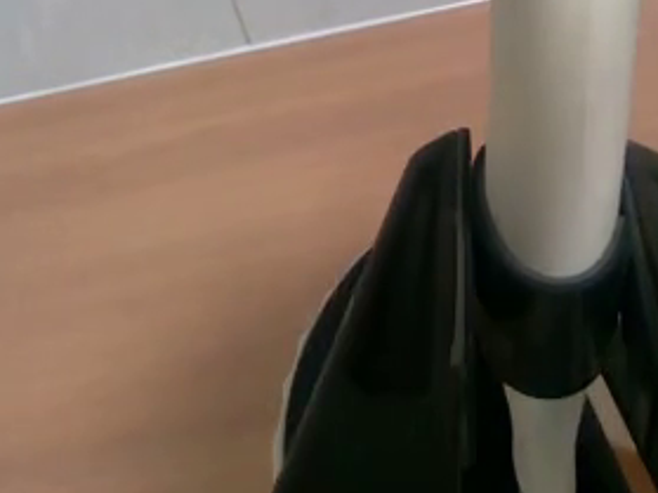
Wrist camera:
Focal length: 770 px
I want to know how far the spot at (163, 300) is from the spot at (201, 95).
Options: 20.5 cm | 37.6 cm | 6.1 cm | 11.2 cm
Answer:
20.5 cm
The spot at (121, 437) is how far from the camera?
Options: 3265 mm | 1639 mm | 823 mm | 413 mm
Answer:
413 mm
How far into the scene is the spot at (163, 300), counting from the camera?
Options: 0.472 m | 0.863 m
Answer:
0.472 m
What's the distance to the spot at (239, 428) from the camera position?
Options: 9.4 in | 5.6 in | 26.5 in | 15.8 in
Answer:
15.8 in
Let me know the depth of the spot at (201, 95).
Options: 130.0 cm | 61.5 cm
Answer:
61.5 cm
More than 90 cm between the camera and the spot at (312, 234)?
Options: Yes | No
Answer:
No
